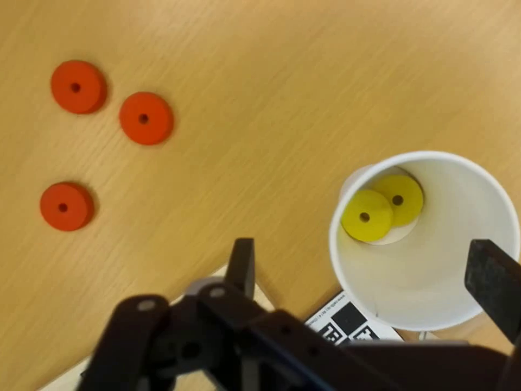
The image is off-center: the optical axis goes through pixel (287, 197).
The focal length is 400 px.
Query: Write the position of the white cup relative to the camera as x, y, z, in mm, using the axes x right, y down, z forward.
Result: (70, 48, 246)
